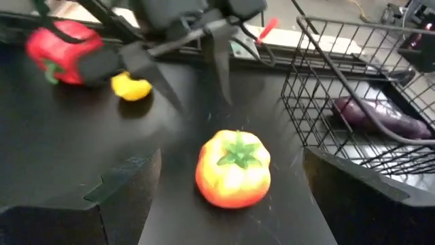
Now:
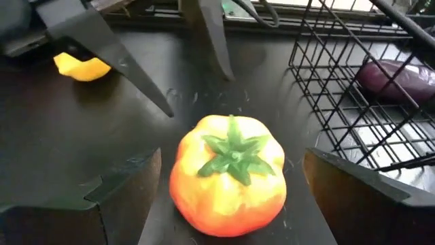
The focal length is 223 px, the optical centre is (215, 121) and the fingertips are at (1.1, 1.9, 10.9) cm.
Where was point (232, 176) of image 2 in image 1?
[238, 165]
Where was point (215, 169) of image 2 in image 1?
[227, 161]
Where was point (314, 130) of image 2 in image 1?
[296, 146]
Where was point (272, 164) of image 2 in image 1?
[262, 161]
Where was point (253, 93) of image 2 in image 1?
[253, 116]
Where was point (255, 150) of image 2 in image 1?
[251, 152]
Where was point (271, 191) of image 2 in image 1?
[260, 179]
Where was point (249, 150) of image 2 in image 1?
[247, 151]
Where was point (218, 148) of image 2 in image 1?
[229, 149]
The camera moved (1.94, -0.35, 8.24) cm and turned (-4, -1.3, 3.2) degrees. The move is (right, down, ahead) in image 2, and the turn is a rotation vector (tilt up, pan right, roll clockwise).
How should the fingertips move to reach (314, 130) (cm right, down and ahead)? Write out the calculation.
Match in image 1: (296, 146)
Lens distortion: small
Corrected for the turn = (296, 146) rotated by (4, 1.3, -3.2) degrees = (302, 126)
Disparity in x = 302 - 314 = -12 px
Pixels from centre = 302 - 215 = 87 px
Depth = (focal length * move right - pixels from centre * move ahead) / disparity = (223 * 1.94 - 87 * 8.24) / (-12) = (432.62 - 716.88) / (-12) = -284.26 / (-12) = 23.7 cm
Right of the camera = (x - centre x) * depth / focal length = (314 - 215) * 23.7 / 223 = 10.5 cm
Down from the camera = (y - centre y) * depth / focal length = (130 - 121) * 23.7 / 223 = 1.0 cm
From the fingertips = (right, down, depth) - fingertips = (10.5, 1.0, 23.7) - (1.1, 1.9, 10.9) = (9.4, -0.9, 12.8) cm
Between the fingers? no
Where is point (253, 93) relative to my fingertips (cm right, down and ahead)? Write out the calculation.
Match in image 1: (253, 116)
Lens distortion: small
Corrected for the turn = (253, 116) rotated by (4, 1.3, -3.2) degrees = (258, 98)
Disparity in x = 258 - 253 = 5 px, too small to triangulate
Depth by eye ~ 25.7 cm
Right of the camera = (x - centre x) * depth / focal length = (253 - 215) * 25.7 / 223 = 4.4 cm
Down from the camera = (y - centre y) * depth / focal length = (93 - 121) * 25.7 / 223 = -3.2 cm
From the fingertips = (right, down, depth) - fingertips = (4.4, -3.2, 25.7) - (1.1, 1.9, 10.9) = (3.3, -5.1, 14.8) cm
Between the fingers? no
